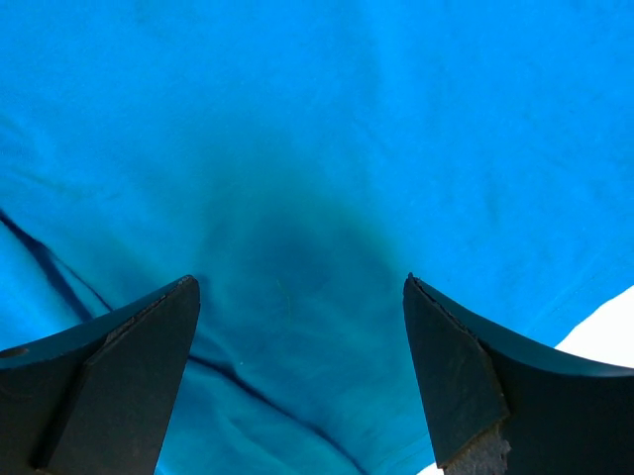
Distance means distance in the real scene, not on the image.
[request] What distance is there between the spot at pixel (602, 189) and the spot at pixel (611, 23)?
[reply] The Euclidean distance from the spot at pixel (602, 189) to the spot at pixel (611, 23) measures 68 mm.
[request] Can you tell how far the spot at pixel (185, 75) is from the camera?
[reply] Measured from the camera, the spot at pixel (185, 75) is 148 mm away.
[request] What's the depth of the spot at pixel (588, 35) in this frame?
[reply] The spot at pixel (588, 35) lies at roughly 157 mm from the camera.
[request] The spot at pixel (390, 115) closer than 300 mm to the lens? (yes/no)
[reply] yes
